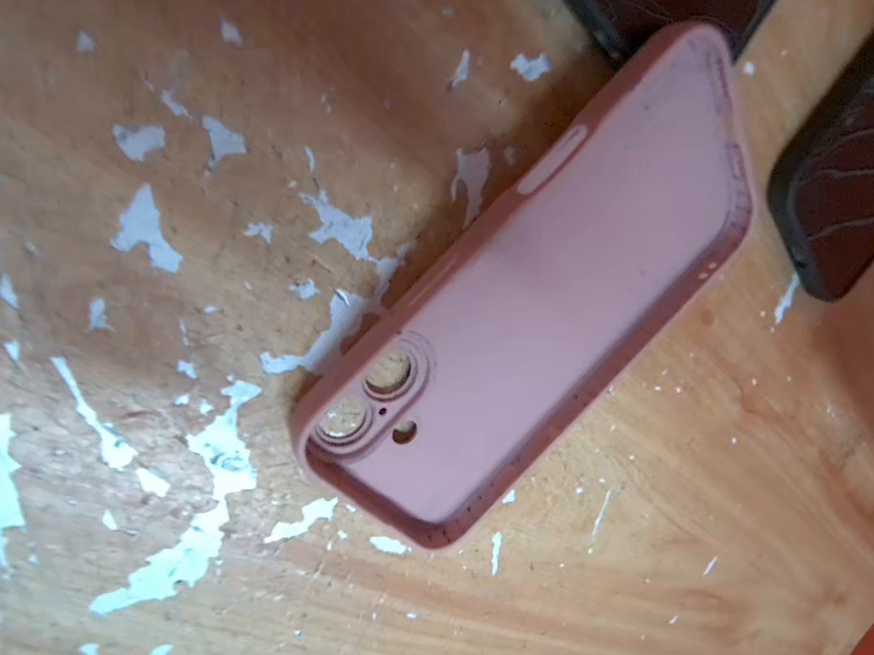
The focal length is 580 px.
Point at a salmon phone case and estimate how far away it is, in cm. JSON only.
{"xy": [457, 392], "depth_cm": 17.7}
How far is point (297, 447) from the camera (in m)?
0.151
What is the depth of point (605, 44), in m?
0.149
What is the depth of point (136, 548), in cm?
15.1
